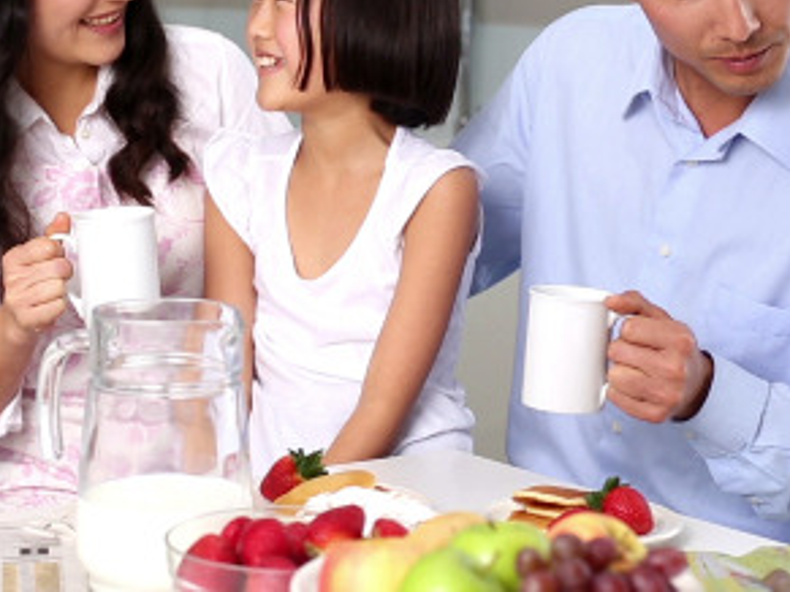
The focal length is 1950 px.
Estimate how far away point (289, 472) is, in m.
1.669
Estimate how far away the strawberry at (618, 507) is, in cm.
158.9
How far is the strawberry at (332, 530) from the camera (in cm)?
125.9
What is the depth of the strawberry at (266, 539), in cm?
119.8
